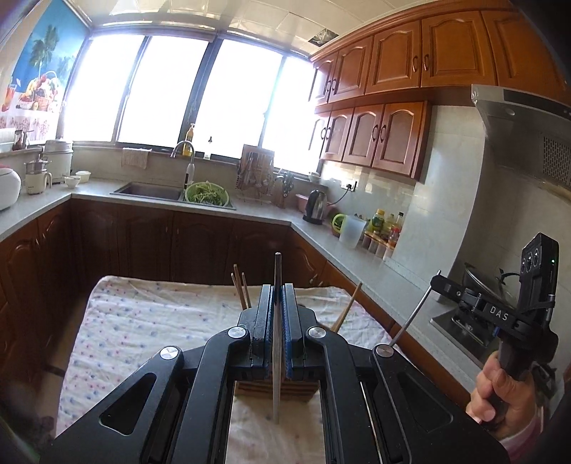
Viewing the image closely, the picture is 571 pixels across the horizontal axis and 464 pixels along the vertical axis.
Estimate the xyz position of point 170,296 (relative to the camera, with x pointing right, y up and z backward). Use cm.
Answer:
(-26.7, -15.9, -50.2)

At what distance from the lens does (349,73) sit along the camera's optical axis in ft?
3.750

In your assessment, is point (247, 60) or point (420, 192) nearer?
point (420, 192)

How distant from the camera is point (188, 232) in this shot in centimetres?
120.2

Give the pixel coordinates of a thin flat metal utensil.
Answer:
(277, 271)

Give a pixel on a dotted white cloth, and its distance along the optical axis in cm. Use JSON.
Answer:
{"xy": [142, 321], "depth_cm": 39.7}

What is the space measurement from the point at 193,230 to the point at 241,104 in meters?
1.226

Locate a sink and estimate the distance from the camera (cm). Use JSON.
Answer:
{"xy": [150, 189], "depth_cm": 139.1}

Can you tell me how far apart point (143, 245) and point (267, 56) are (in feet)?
6.269

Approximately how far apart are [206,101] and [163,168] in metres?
0.690

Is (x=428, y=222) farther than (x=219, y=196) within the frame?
No

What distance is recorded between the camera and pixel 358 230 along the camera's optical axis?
3.724 ft

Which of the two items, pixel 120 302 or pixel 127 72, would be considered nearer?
pixel 120 302

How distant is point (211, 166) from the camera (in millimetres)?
1613

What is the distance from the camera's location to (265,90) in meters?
1.699

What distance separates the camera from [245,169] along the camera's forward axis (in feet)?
5.081

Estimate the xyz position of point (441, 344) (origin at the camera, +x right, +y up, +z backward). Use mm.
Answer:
(485, -321, -439)

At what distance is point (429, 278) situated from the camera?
2.563ft

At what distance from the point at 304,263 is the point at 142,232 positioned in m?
0.936

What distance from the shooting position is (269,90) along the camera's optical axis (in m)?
1.711
